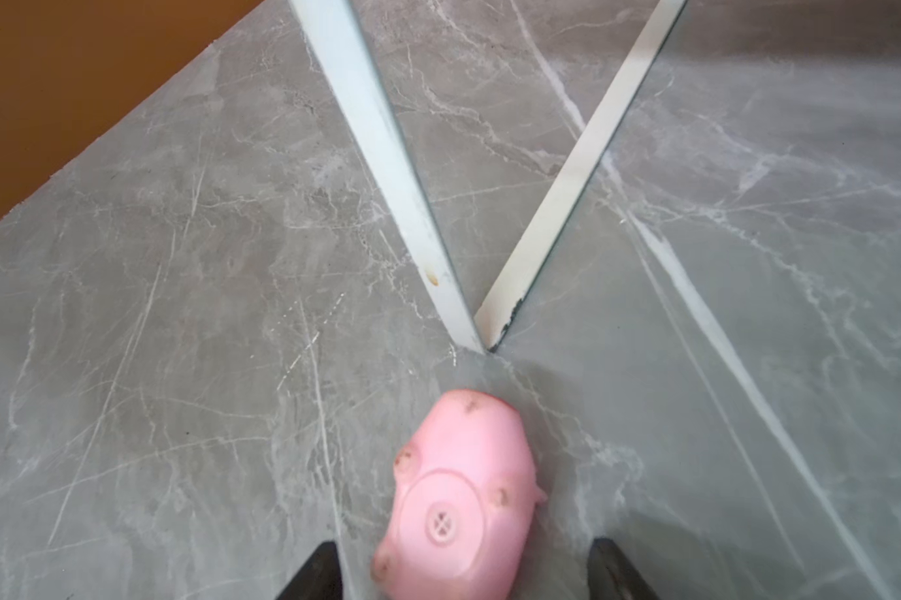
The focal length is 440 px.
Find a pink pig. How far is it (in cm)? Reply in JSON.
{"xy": [468, 493], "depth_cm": 9.0}
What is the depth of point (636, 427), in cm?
11.3
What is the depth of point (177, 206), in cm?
24.6
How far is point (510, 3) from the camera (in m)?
0.265
